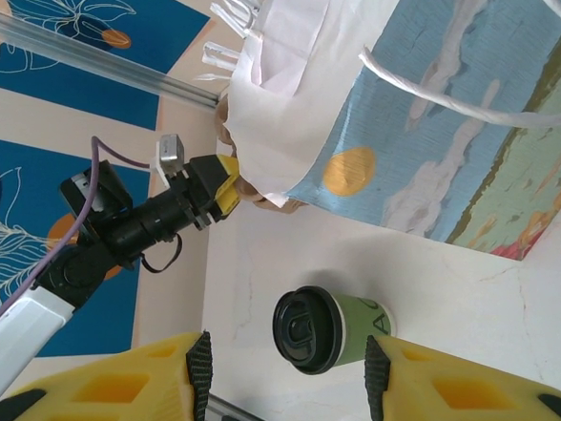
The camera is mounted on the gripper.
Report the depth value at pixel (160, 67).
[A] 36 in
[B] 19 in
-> [A]
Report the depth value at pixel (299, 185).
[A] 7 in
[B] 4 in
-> [A]
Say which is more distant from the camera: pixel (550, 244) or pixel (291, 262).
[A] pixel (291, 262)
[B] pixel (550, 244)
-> [A]
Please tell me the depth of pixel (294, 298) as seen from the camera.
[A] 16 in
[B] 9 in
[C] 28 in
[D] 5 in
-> [A]
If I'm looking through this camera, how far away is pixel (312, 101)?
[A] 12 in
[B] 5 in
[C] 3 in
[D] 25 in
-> [A]
